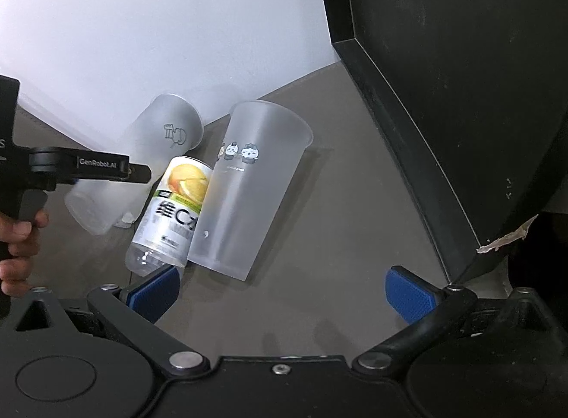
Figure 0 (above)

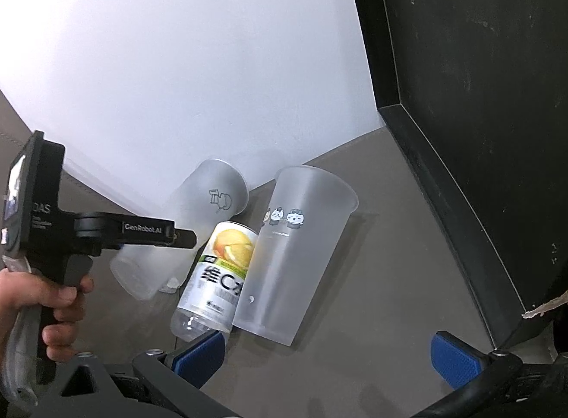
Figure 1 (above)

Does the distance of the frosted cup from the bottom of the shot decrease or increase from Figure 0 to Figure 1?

Decrease.

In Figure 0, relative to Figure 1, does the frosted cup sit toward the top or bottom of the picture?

Top.

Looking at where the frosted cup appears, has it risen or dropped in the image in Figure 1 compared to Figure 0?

Dropped.

